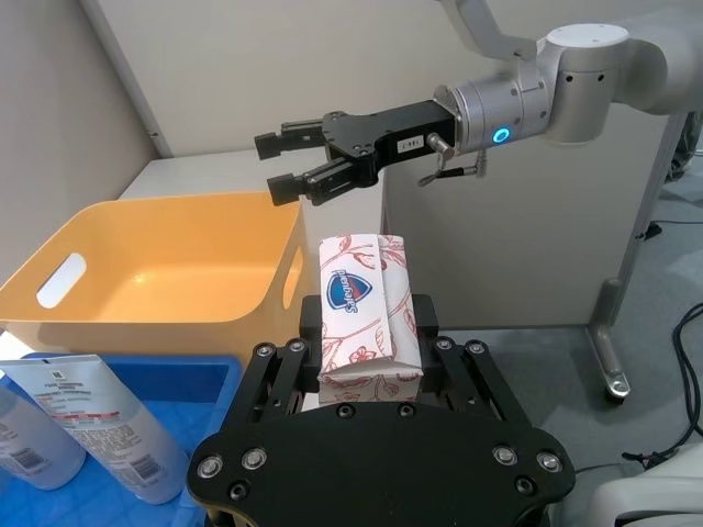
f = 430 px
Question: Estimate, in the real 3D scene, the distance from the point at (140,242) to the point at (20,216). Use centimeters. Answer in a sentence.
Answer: A straight line from the point at (140,242) to the point at (20,216) would be 24.2 cm long.

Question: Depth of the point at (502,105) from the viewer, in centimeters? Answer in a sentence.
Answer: Along the camera's viewing axis, the point at (502,105) is 30.7 cm out.

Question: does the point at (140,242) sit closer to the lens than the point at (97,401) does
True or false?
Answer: False.

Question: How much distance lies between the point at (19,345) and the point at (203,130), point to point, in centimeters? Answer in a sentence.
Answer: A straight line from the point at (19,345) to the point at (203,130) would be 53.5 cm long.

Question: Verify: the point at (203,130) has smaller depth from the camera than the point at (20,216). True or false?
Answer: False.

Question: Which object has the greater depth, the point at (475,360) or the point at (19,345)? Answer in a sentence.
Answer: Of the point at (475,360) and the point at (19,345), the one sitting further away is the point at (19,345).

